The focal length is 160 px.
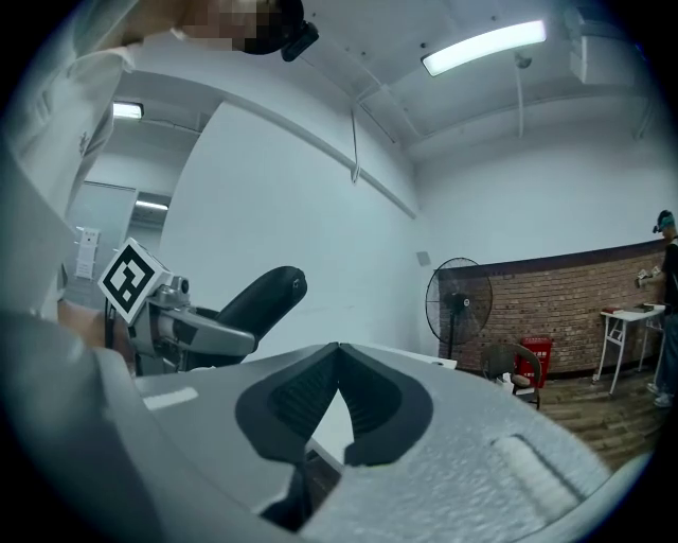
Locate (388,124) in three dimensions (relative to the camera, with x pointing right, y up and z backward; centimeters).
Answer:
(61.0, 177.3, -151.6)

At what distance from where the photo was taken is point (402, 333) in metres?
1.435

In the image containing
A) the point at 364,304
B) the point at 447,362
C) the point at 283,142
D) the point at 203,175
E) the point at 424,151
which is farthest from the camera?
the point at 424,151

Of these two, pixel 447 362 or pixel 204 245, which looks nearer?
pixel 204 245

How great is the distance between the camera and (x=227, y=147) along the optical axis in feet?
1.825

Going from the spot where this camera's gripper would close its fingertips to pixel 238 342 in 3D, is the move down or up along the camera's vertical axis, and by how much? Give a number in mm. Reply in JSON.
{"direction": "down", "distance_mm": 21}

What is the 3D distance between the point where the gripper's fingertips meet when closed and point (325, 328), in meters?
0.794

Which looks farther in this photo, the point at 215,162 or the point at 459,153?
the point at 459,153

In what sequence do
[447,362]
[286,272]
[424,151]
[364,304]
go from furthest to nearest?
[424,151] → [364,304] → [447,362] → [286,272]

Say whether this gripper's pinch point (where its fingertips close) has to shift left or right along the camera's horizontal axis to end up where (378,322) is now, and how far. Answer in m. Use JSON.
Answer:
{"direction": "right", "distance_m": 0.318}

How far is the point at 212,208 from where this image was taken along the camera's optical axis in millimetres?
529

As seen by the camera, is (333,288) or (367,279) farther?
(367,279)

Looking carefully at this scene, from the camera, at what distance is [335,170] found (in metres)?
1.023

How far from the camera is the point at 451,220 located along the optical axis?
166.9 centimetres

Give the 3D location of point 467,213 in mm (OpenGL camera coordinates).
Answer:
(1521, 655, -1527)

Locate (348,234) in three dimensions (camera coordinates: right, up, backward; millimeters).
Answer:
(63, 228, -1044)

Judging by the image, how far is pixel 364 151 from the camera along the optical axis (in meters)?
1.205

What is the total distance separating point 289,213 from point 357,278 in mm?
589

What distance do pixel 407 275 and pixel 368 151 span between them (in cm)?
127.0

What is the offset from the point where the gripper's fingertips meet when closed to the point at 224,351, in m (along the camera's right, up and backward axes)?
(-0.108, -0.029, -0.023)

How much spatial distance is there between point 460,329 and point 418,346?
2.063ft

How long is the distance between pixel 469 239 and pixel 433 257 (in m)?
0.479

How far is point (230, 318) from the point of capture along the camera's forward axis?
0.152 m

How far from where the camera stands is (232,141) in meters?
0.570

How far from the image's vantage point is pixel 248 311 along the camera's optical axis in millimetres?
156

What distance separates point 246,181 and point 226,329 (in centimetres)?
74.6

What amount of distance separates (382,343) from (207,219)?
4.510ft
